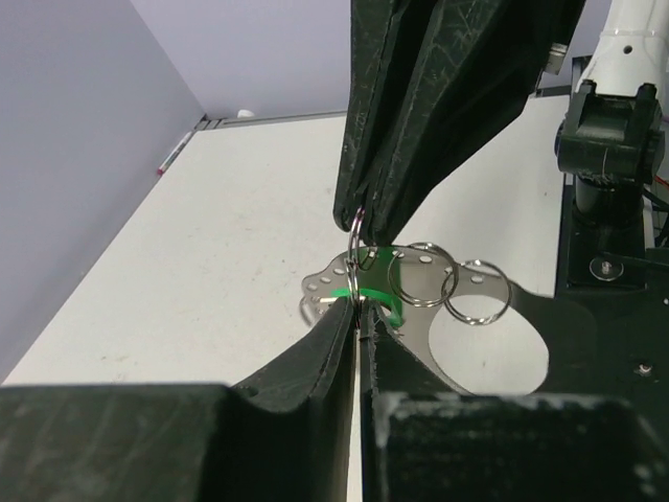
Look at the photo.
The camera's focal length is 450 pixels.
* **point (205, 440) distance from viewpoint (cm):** 3.5
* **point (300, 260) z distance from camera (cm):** 59.8
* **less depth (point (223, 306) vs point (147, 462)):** point (147, 462)
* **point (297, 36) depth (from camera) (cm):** 78.2
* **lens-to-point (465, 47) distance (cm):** 11.2
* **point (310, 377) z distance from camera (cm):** 8.4
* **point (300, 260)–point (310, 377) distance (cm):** 51.6
